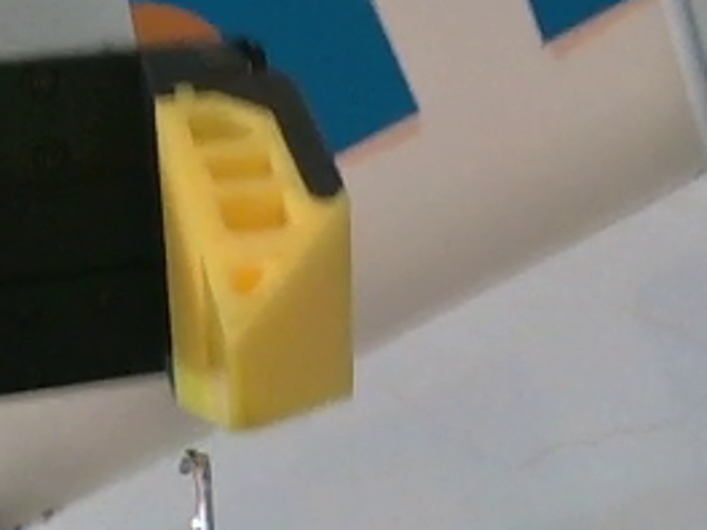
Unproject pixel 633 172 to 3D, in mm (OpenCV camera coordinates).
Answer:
(230, -78, 916)

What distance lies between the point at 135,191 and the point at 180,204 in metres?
0.04

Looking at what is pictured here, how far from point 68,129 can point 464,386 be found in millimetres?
592

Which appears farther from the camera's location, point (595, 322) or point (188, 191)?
point (595, 322)

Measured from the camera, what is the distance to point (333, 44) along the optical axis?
0.79 m

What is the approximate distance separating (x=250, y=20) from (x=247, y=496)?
1.127ft

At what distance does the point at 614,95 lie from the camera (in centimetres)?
87.8

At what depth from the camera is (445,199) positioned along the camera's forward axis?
87.3 centimetres

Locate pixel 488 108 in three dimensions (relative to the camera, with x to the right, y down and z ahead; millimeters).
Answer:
(104, -125, 850)

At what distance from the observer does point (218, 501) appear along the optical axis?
0.76 metres

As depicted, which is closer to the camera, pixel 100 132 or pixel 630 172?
pixel 100 132

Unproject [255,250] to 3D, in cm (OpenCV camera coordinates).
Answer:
(-1.4, -0.2, 15.2)

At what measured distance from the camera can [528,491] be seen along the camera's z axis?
0.66m

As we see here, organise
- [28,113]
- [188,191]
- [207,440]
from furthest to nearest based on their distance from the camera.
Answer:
1. [207,440]
2. [28,113]
3. [188,191]

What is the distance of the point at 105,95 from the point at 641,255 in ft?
2.18

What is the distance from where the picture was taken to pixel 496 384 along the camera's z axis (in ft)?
2.47

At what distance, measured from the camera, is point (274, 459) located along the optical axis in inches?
30.54

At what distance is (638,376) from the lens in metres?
0.71

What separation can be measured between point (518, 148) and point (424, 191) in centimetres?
8.4

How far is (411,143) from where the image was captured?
0.84 metres

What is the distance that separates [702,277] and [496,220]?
0.19 m

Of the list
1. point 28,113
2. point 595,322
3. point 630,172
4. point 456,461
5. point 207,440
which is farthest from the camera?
point 630,172

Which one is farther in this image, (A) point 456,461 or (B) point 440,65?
(B) point 440,65
